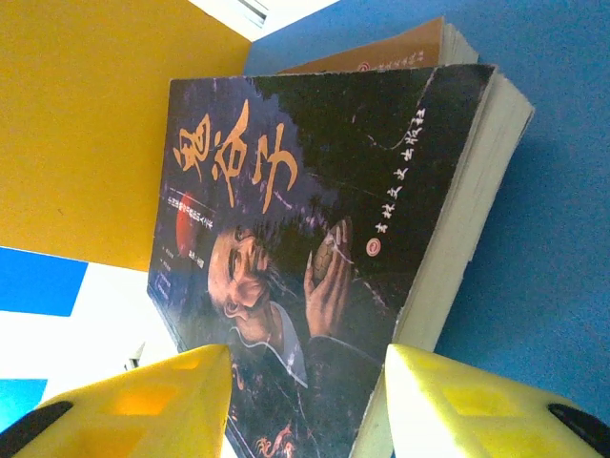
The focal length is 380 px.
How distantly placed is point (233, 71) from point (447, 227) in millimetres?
256

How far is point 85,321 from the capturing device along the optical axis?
689mm

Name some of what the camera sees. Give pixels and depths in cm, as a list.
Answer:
- brown book (381,52): 13.6 cm
- blue board (553,239): 10.1 cm

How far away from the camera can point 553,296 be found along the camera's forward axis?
98mm

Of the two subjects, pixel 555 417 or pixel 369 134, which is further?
pixel 369 134

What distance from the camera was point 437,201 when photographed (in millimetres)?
85

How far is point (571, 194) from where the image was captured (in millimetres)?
101

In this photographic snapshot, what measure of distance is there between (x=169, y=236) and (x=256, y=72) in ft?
0.450

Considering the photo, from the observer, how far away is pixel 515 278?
0.107m

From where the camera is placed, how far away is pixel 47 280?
0.637 metres

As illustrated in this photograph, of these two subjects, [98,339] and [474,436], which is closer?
[474,436]

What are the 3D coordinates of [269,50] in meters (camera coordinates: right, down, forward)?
(-0.025, -0.130, 0.270)

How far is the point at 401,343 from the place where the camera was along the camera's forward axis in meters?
0.094

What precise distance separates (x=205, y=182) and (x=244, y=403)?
0.354ft

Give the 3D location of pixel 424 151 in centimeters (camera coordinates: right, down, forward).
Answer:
(2.9, -1.8, 8.9)

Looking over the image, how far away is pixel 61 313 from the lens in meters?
0.664

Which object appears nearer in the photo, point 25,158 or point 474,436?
point 474,436

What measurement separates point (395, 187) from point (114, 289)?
0.726 metres
